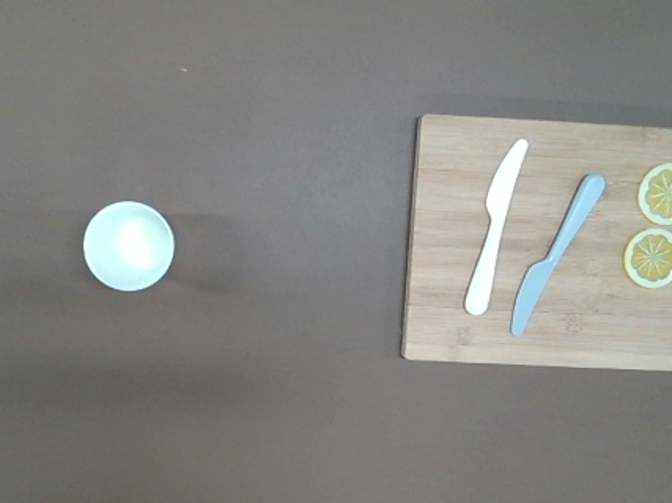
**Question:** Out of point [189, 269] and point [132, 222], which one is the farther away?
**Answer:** point [189, 269]

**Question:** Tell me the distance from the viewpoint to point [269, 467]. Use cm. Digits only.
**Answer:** 60.7

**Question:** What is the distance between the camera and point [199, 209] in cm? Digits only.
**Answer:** 59.3

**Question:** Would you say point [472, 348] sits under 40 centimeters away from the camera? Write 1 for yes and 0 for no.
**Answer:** 0

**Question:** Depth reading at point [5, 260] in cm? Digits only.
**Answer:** 57.6

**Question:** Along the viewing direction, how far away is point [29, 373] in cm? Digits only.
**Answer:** 58.1

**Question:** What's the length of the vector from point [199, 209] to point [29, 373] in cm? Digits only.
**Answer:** 23.8

